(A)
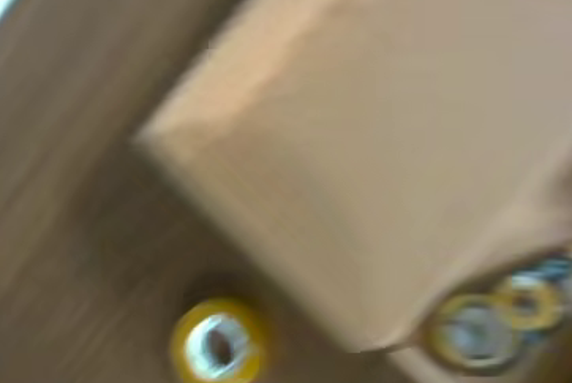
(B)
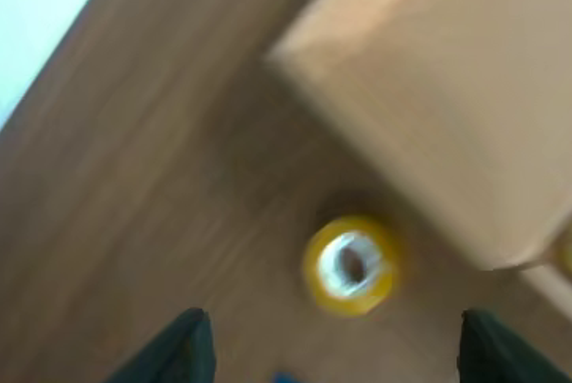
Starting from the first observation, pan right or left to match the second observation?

Left.

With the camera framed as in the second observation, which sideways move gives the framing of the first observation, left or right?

Right.

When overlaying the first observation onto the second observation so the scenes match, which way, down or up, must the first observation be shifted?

Up.

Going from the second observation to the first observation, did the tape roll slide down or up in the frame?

Down.

